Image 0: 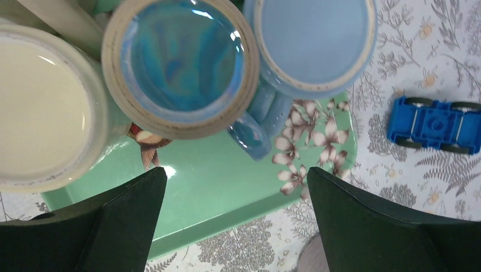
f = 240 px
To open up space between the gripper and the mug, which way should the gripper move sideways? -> right
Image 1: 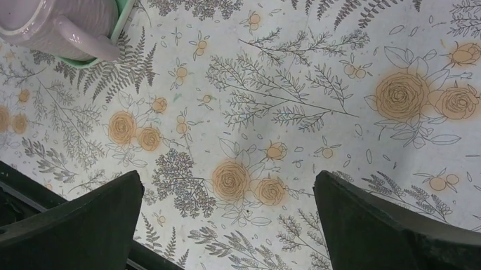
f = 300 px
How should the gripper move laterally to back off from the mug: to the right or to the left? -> right
